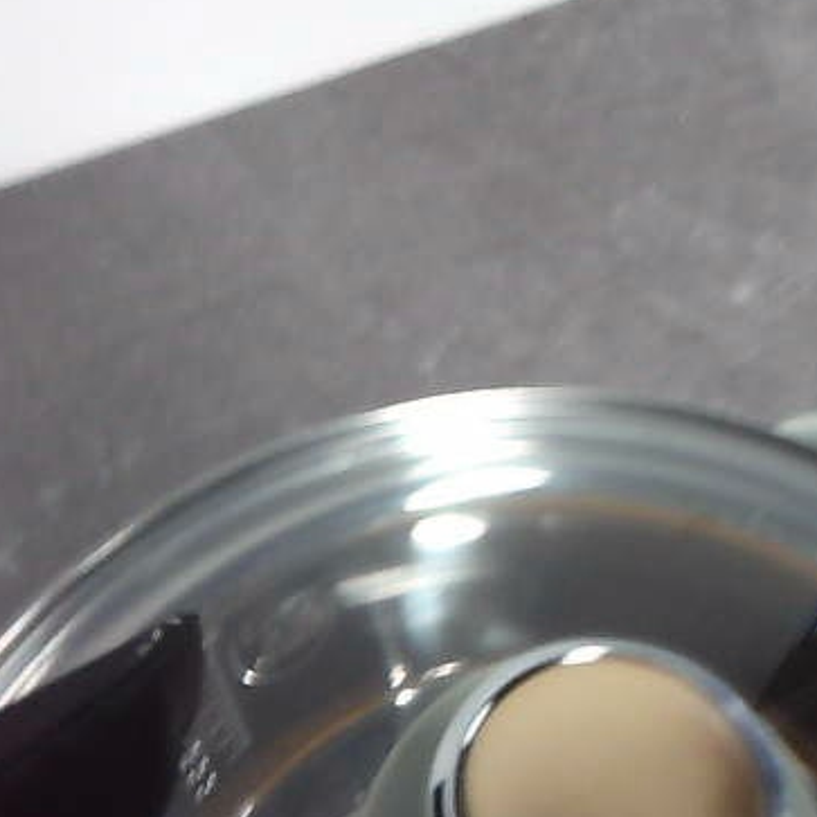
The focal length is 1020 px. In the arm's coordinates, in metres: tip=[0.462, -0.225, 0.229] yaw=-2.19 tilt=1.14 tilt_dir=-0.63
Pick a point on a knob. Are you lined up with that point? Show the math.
Knob: at (615, 806)
Spot straight below the gripper: (543, 697)
Gap right in the picture ~ 0.010 m
Gap up in the picture ~ -0.015 m
Picture right, in the arm's axes = (cos(yaw), sin(yaw)) = (cos(-2.19), sin(-2.19)) = (-0.580, -0.814)
Picture up, in the arm's axes = (-sin(yaw), cos(yaw)) = (0.814, -0.580)
Move = gap right * picture right + gap up * picture up = 0.010 * (-0.580, -0.814) + (-0.015) * (0.814, -0.580) = (-0.018, 0.001) m
Goal = tip + move = (0.462, -0.225) + (-0.018, 0.001) = (0.444, -0.224) m
Length of the move = sqrt((-0.018)**2 + 0.001**2) = 0.018 m
Lined up (within 0.02 m)? 0.018 < 0.02, so yes
